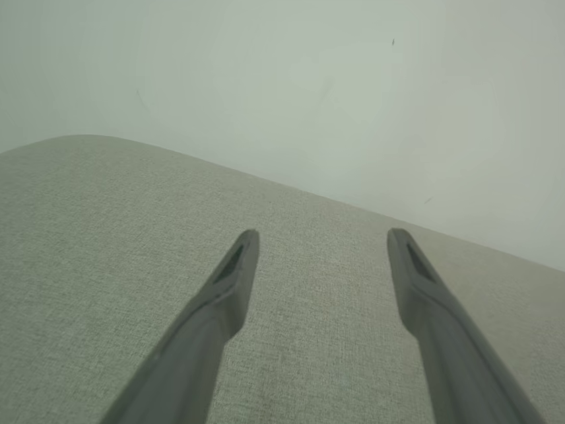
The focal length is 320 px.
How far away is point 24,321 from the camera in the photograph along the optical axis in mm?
201

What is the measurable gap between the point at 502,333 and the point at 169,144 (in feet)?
2.025

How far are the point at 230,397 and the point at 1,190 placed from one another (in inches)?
11.43

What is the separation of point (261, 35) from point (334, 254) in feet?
1.369

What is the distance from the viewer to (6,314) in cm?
20.3

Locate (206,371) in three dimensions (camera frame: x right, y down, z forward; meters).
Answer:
(-0.017, 0.036, 0.071)

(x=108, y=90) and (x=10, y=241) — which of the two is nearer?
(x=10, y=241)

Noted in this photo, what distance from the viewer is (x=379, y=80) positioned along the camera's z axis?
557 mm

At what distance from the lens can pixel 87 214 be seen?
0.987 feet

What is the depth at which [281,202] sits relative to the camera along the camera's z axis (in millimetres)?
417

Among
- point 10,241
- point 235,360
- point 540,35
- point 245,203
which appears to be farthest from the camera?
point 540,35

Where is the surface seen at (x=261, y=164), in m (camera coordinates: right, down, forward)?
(-0.040, -0.093, 0.642)

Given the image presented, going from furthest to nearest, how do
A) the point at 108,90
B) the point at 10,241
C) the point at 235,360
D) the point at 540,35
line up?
the point at 108,90 → the point at 540,35 → the point at 10,241 → the point at 235,360

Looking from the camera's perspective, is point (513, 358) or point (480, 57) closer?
point (513, 358)

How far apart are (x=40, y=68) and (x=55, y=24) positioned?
85 mm

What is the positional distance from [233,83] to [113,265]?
43.2 cm

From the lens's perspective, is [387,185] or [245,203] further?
[387,185]

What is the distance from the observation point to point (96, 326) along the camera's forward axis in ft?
0.678

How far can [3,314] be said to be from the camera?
20.3 cm

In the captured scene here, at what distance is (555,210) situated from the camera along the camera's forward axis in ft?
1.986

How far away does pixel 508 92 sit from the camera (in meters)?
0.534

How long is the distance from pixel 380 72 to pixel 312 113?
13.7 cm

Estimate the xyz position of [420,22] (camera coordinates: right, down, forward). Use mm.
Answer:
(227, -313, 513)
